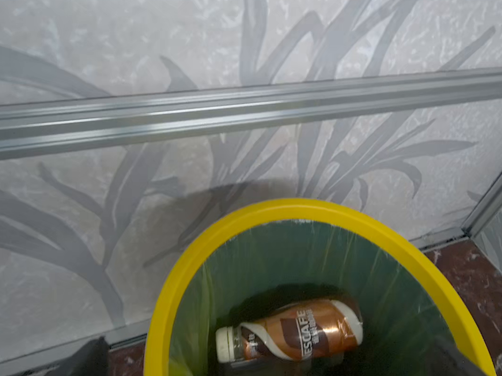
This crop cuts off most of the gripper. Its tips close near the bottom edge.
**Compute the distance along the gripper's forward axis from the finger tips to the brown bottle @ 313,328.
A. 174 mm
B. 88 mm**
A.

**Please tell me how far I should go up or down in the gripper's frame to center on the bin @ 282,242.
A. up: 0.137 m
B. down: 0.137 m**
B.

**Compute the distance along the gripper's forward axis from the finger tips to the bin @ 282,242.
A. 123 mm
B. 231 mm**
B.

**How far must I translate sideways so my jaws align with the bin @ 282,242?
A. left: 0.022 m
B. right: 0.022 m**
B.

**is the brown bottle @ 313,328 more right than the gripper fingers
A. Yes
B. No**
A.

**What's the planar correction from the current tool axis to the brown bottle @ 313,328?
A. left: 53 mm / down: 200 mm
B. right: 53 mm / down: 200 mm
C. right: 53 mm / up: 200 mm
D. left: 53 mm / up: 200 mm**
B.

